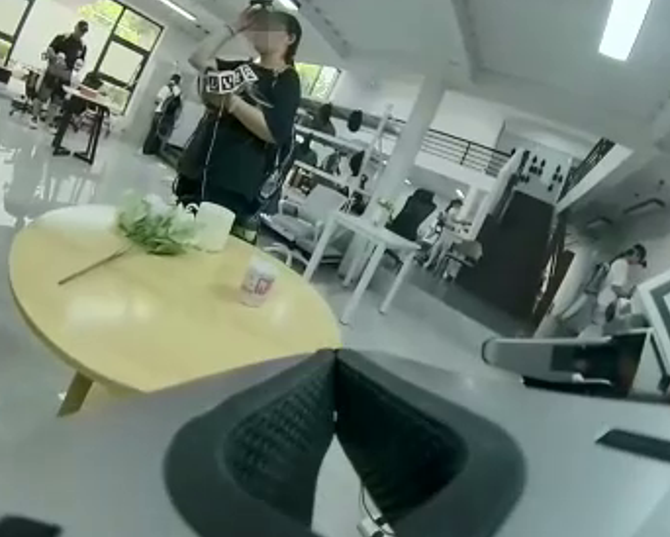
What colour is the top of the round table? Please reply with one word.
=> Yellow
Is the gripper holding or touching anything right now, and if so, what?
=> No, the gripper doesn't appear to be holding anything.
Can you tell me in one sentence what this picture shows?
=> A tilted view of a bright, open indoor space shows a rounded table with a leafy sprig and cups on it, a person in dark clothes standing behind it, and other people, desks and a staircase in the background.
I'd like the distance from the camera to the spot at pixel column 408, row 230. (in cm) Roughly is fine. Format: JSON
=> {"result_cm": 379}
